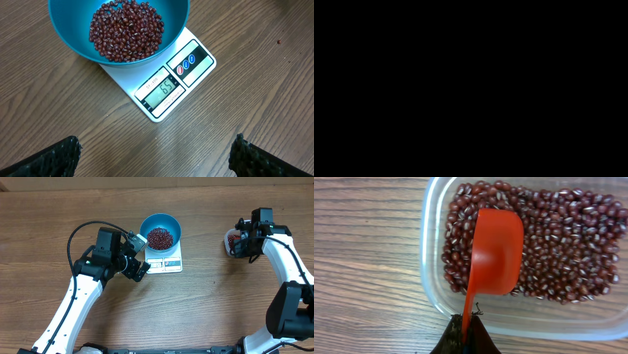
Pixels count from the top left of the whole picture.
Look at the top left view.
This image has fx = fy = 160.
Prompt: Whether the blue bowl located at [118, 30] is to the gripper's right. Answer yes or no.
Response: No.

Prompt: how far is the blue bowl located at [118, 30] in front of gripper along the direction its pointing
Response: Approx. 18.3cm.

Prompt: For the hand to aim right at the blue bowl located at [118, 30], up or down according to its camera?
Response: Shift up, then it points at the blue bowl located at [118, 30].

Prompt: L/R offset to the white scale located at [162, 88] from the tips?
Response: 0.8cm to the right, more or less.

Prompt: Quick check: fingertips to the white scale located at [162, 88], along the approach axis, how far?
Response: Close to 16.1cm.

